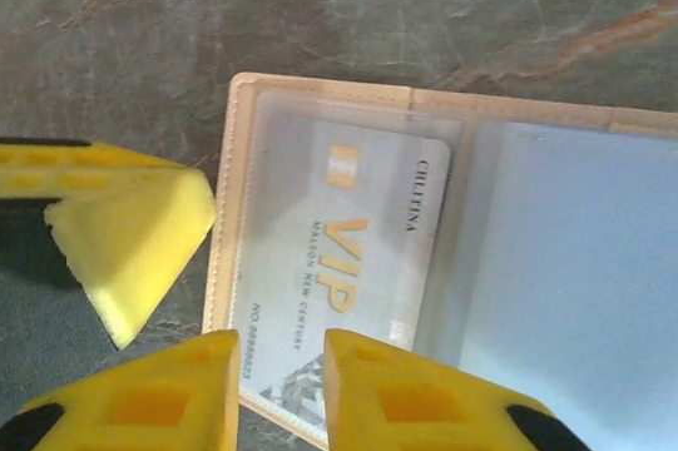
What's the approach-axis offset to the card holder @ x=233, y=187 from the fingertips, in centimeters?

6.9 centimeters ahead.

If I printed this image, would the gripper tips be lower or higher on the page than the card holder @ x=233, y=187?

The gripper tips are lower in the image.

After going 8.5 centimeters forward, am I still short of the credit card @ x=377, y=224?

No

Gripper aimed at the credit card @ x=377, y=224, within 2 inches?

Yes

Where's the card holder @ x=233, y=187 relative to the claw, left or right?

Left, no doubt.

